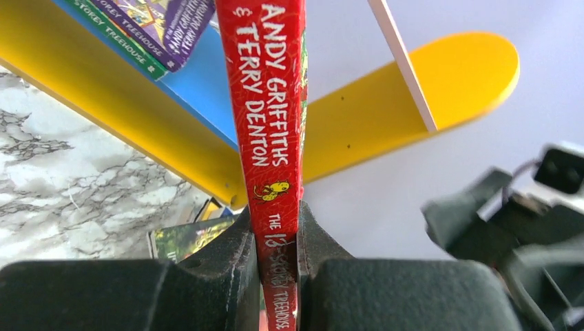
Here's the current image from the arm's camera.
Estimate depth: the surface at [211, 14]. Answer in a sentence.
Along the camera's viewing axis, the surface at [211, 14] is 39.8cm out.
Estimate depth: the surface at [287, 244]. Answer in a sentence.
Along the camera's viewing axis, the surface at [287, 244] is 10.1cm out.
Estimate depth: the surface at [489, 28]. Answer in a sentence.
Along the camera's viewing axis, the surface at [489, 28] is 63.6cm out.
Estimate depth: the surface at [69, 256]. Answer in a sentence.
Along the camera's viewing axis, the surface at [69, 256] is 34.7cm out.
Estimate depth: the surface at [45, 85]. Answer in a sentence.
Along the camera's viewing axis, the surface at [45, 85] is 37.8cm out.
